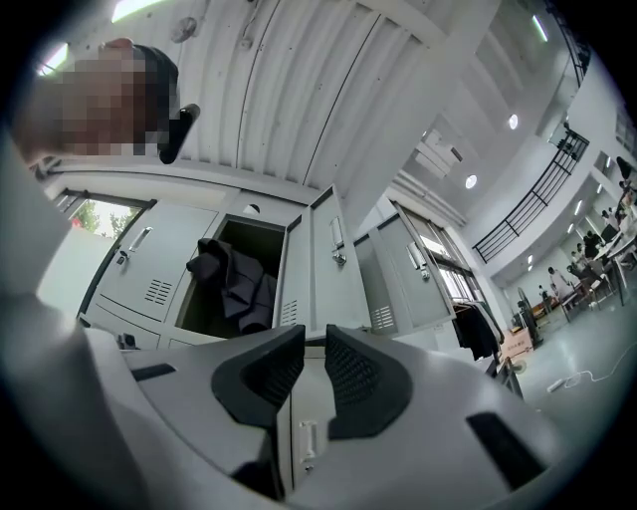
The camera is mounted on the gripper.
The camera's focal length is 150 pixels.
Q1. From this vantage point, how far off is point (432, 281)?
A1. About 37.4 cm from the camera.

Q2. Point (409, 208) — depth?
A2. Roughly 402.9 cm from the viewpoint.

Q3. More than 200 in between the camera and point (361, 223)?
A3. no

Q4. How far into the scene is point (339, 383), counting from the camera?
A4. Roughly 8.3 cm from the viewpoint.

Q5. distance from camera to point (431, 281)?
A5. Close to 37.6 cm.

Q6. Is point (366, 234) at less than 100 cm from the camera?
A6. yes

